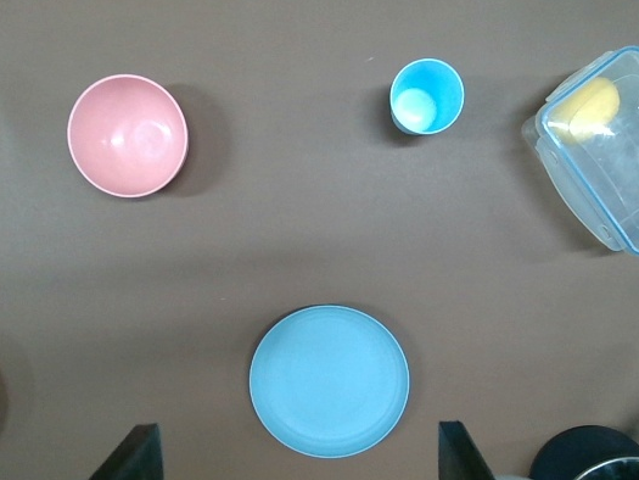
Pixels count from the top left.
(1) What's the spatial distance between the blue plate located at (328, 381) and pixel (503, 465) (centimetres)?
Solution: About 25.8 centimetres.
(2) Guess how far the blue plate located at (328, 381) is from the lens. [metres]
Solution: About 0.599 metres.
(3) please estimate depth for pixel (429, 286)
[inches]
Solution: About 23.0 inches.
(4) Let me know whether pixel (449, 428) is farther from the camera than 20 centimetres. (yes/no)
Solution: No.
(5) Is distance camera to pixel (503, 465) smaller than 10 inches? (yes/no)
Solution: No.
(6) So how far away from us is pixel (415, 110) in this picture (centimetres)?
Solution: About 55.5 centimetres.
